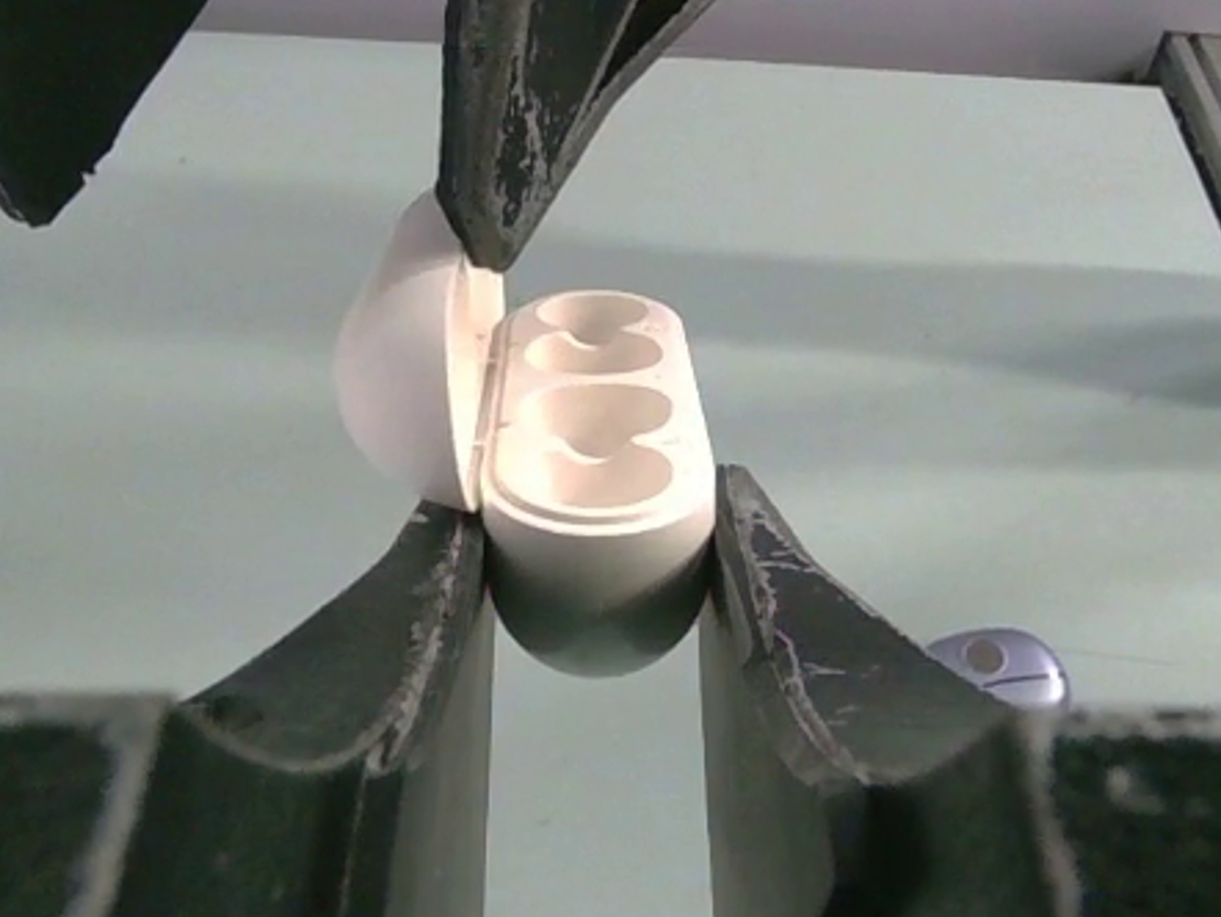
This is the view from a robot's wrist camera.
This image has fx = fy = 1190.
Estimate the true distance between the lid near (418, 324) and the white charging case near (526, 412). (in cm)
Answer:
1.4 centimetres
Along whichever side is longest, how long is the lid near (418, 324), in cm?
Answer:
2.9 centimetres
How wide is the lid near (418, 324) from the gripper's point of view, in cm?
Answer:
1.5 centimetres
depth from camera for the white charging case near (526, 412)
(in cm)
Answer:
12.2 centimetres
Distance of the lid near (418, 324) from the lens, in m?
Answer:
0.118 metres
